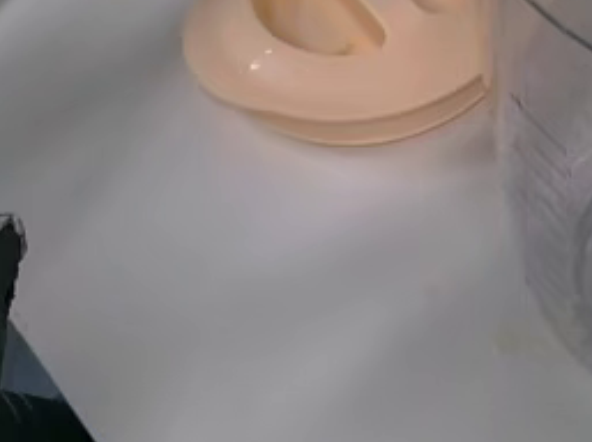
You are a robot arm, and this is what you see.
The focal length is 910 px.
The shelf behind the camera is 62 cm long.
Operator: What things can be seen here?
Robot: A peach-coloured plastic lid, part of a clear container, a white surface and a dark object at the left edge are in view.
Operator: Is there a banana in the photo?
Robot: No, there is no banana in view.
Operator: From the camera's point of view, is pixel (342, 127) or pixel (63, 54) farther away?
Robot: Pixel (63, 54)
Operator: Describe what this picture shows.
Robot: A peach-coloured plastic lid rests on a white surface beside a clear container at the right edge, with something dark at the lower left.
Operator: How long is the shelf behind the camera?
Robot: 62 cm
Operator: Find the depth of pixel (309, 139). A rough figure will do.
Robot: 323 millimetres
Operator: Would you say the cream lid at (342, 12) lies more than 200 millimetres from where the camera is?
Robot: Yes
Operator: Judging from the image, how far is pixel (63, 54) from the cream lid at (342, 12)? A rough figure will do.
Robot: 124 millimetres
